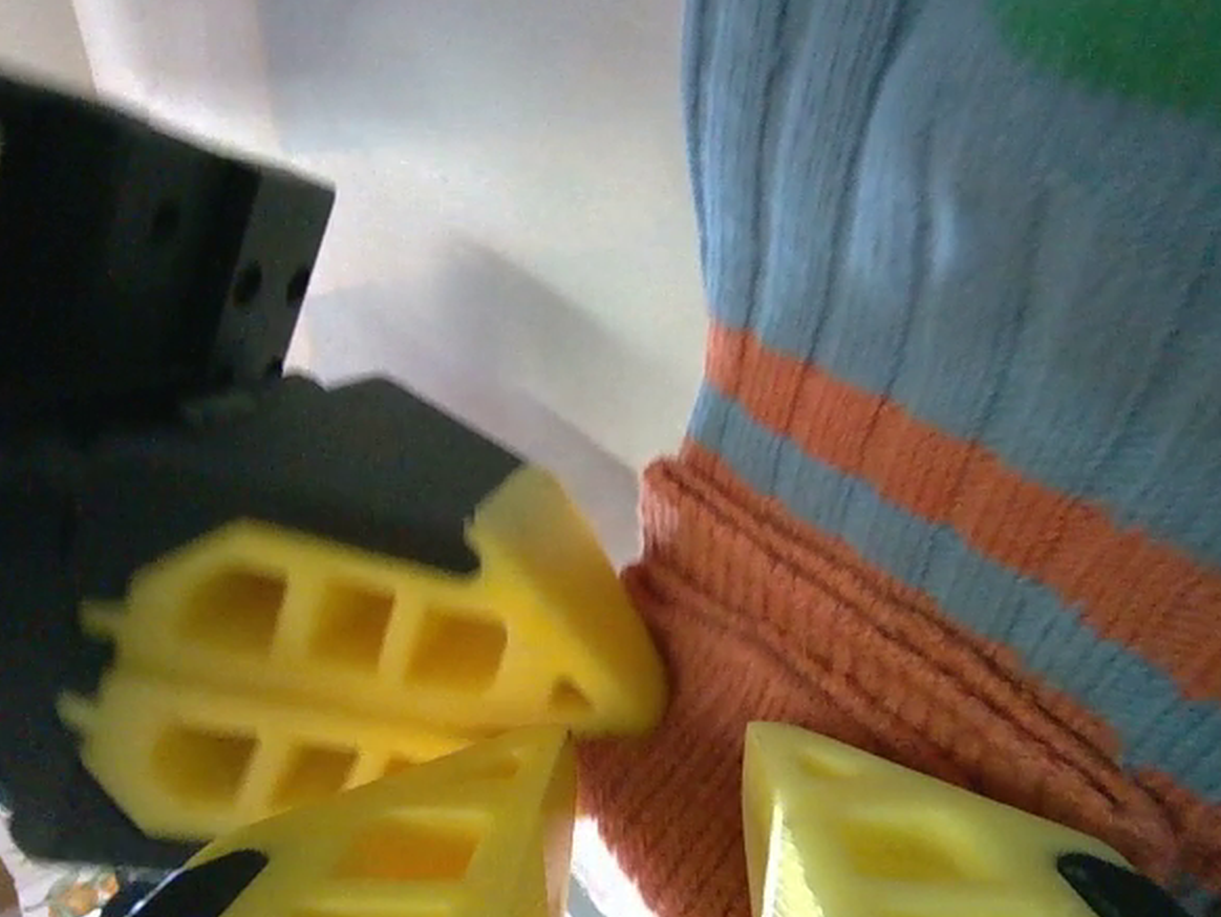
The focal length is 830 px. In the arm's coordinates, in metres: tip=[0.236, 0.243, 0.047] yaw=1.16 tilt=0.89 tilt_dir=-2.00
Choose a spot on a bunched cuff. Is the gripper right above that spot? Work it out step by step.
Bunched cuff: at (789, 662)
Where the gripper would land: (753, 708)
Offset right in the picture ≈ 0.002 m
Offset up in the picture ≈ 0.006 m
Picture right, in the arm's axes = (cos(yaw), sin(yaw)) = (cos(1.16), sin(1.16)) = (0.399, 0.917)
Picture up, in the arm's axes = (-sin(yaw), cos(yaw)) = (-0.917, 0.399)
Move = offset right × picture right + offset up × picture up = 0.002 × (0.399, 0.917) + 0.006 × (-0.917, 0.399) = (-0.005, 0.004) m
Goal = tip + move = (0.236, 0.243) + (-0.005, 0.004) = (0.231, 0.247) m
Distance to move = √((-0.005)² + 0.004²) = 0.006 m
Lined up (within 0.02 m)? 0.006 < 0.02, so yes
